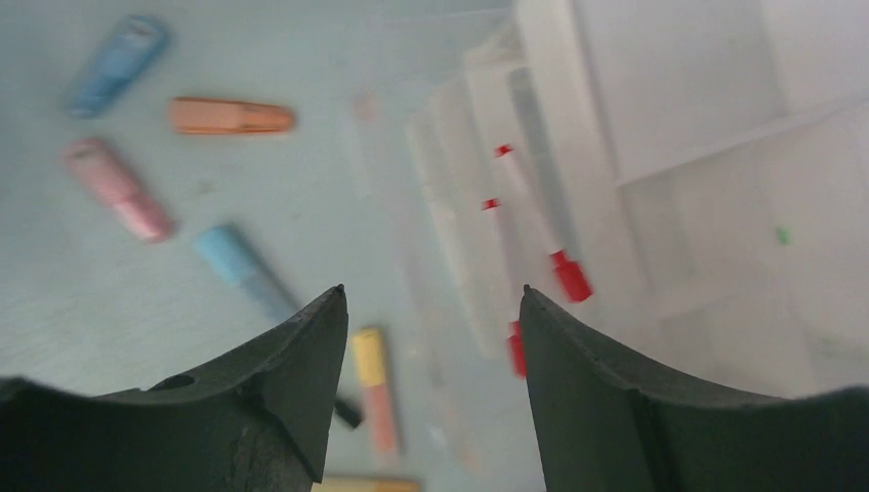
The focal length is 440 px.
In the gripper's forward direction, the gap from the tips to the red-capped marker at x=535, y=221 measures 9.6 centimetres.
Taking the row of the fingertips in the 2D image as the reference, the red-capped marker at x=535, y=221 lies above it.
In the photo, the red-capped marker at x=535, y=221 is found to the right of the gripper.
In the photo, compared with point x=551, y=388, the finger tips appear higher.
